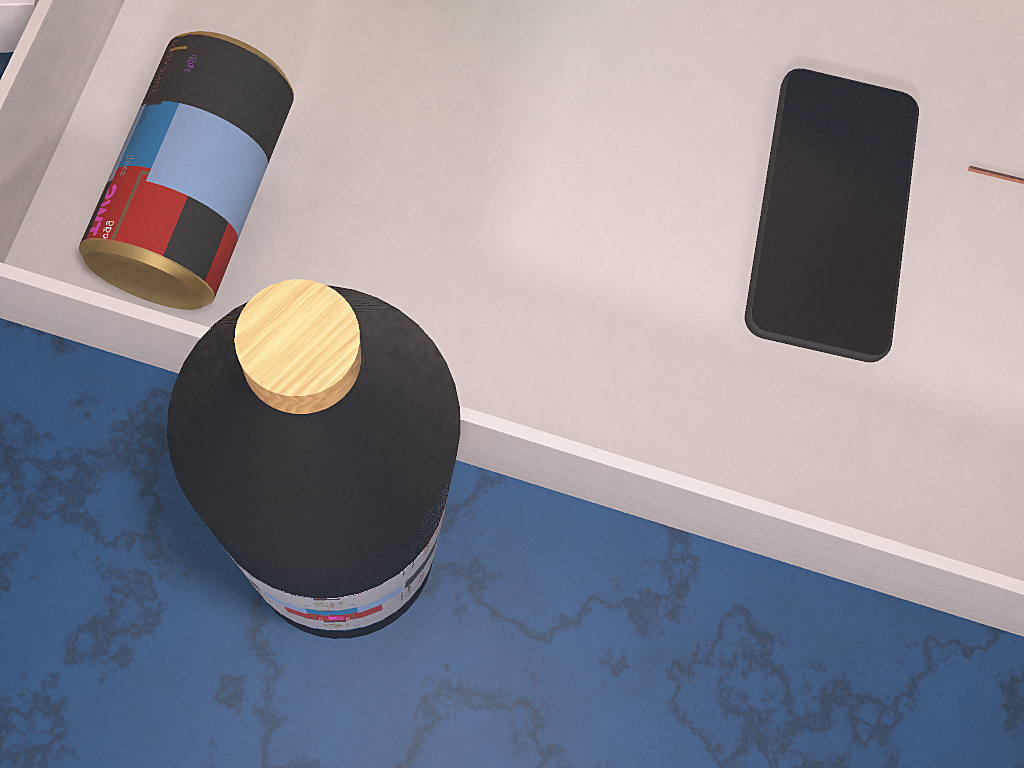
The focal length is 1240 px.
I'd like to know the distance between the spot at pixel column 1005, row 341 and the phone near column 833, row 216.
about 11.3 cm
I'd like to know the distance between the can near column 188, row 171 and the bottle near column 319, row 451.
about 28.8 cm
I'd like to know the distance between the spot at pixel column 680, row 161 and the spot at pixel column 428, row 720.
about 32.0 cm
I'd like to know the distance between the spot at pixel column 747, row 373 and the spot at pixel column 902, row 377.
about 8.3 cm
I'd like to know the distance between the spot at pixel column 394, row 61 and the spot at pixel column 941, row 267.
about 31.5 cm
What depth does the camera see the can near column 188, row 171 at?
about 57.2 cm
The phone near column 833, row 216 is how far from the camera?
about 66.1 cm
